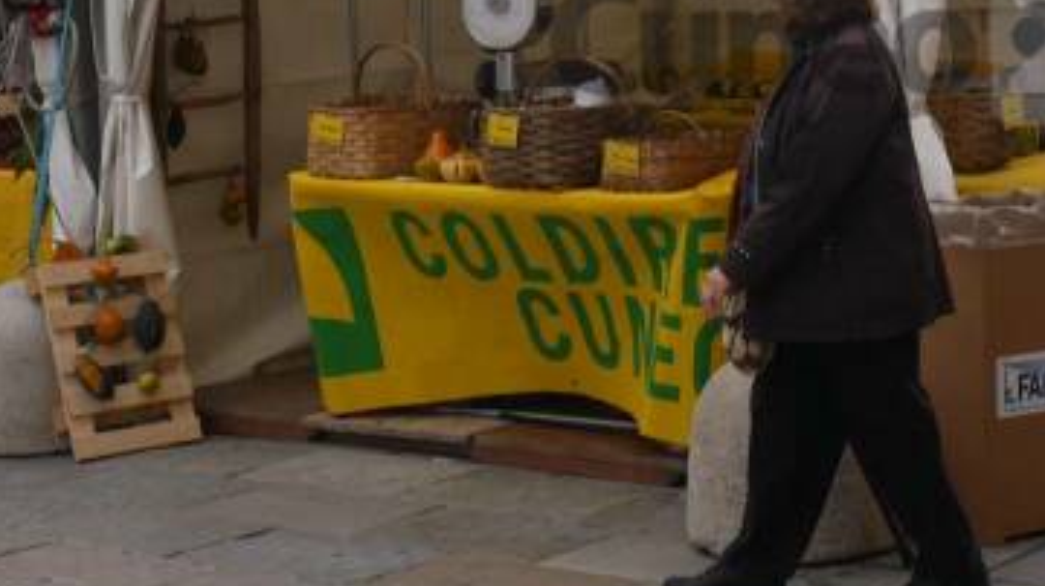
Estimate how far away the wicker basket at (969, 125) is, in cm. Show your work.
Endpoints: (951, 86), (986, 173)
True size ≈ 28.1 cm
Size in pixels = √((986 - 951)² + (173 - 86)²) = 94 px
Focal length ≈ 2650 px
Distance = focal length · true size / size in pixels = 2650 · 28.1 / 94 = 792.2 cm
